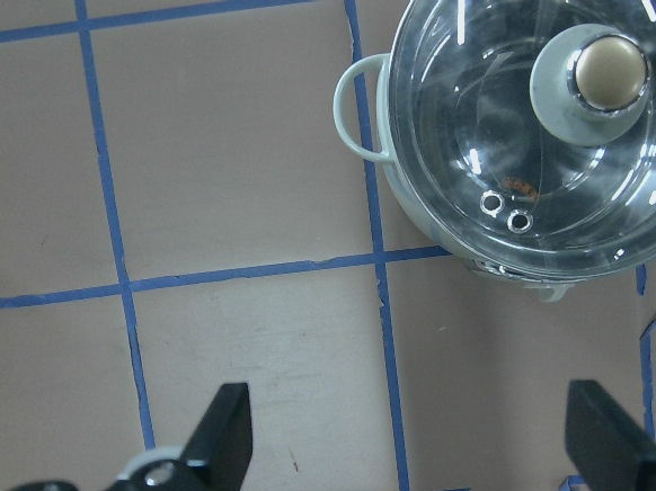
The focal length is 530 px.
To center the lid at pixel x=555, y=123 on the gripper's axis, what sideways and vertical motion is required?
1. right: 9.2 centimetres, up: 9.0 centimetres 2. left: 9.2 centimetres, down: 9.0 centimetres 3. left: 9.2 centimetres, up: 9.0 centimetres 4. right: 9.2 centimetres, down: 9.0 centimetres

1

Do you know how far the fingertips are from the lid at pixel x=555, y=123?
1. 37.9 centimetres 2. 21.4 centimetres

2

